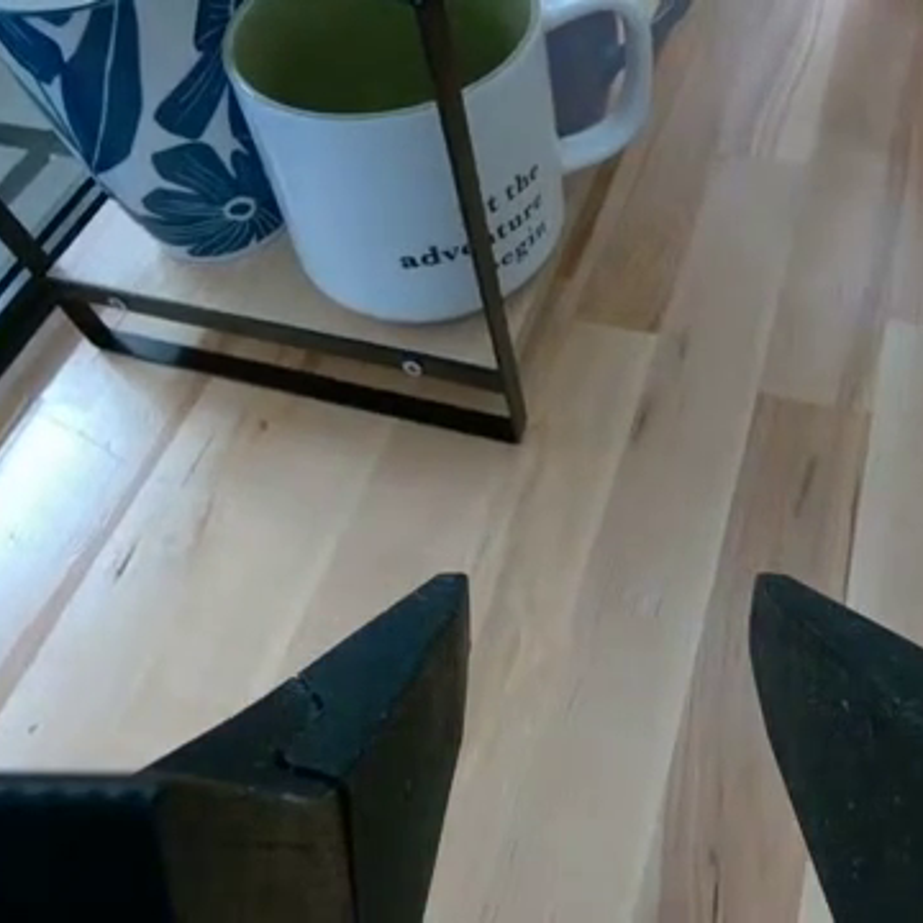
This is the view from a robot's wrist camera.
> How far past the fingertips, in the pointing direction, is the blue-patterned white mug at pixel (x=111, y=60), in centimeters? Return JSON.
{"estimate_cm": 16.8}
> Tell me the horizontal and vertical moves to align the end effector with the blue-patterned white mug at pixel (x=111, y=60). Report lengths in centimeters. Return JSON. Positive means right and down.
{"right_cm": -13.7, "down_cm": -8.6}
